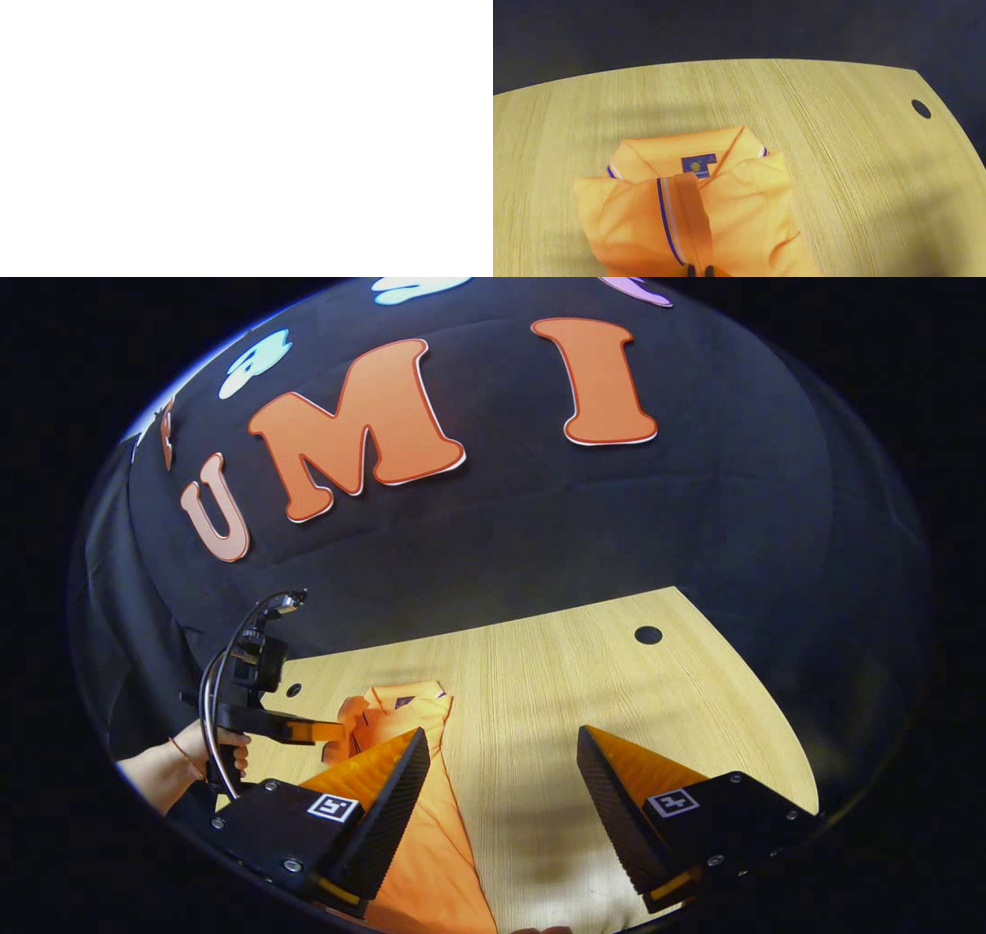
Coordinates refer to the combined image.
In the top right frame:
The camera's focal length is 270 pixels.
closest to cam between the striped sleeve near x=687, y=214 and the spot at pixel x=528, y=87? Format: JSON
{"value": "striped sleeve near x=687, y=214"}

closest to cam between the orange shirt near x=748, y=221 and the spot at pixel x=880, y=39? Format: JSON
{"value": "orange shirt near x=748, y=221"}

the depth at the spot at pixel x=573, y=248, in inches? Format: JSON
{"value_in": 8.3}

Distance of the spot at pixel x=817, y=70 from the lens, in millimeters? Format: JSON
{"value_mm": 464}

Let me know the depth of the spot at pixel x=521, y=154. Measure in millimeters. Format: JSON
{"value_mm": 272}

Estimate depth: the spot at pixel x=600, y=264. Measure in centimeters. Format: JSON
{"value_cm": 20.8}

